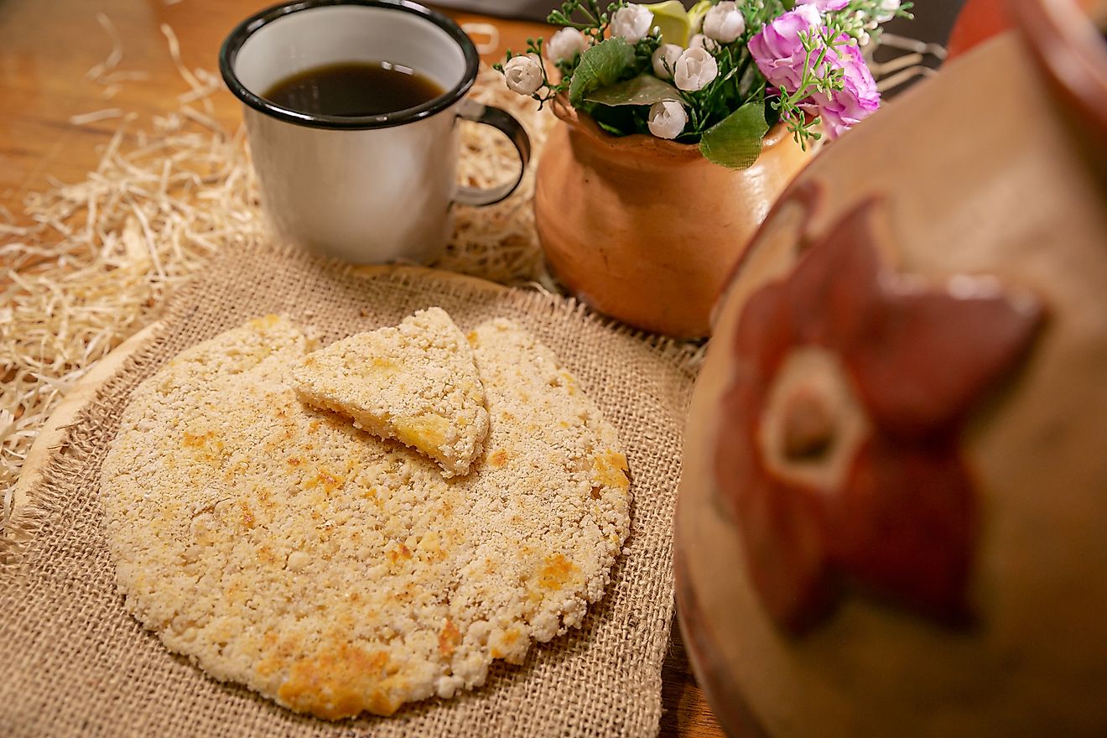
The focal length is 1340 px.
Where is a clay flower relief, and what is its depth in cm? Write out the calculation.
Position in the image: (861, 427)
Edge pixels: (815, 623), (875, 205)
Size in pixels = √((875 - 815)² + (623 - 205)²) = 422 px
True size ≈ 10.7 cm
Distance from the camera = focal length × true size / size in pixels = 1340 × 10.7 / 422 = 34.0 cm
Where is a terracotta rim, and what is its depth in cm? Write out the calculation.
Position in the image: (646, 139)
Edge pixels: (554, 113), (787, 139)
Size in pixels = √((787 - 554)² + (139 - 113)²) = 234 px
True size ≈ 9.0 cm
Distance from the camera = focal length × true size / size in pixels = 1340 × 9.0 / 234 = 51.5 cm
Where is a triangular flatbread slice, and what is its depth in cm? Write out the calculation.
Position in the image: (404, 387)
Edge pixels: (309, 354), (486, 416)
Size in pixels = √((486 - 309)² + (416 - 354)²) = 188 px
True size ≈ 6.9 cm
Distance from the camera = focal length × true size / size in pixels = 1340 × 6.9 / 188 = 49.2 cm
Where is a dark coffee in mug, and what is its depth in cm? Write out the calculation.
Position in the image: (353, 89)
Edge pixels: (262, 96), (439, 86)
Size in pixels = √((439 - 262)² + (96 - 86)²) = 177 px
True size ≈ 7.8 cm
Distance from the camera = focal length × true size / size in pixels = 1340 × 7.8 / 177 = 59.1 cm
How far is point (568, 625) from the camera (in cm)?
45.5
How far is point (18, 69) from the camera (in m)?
0.70
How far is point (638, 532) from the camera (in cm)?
48.9
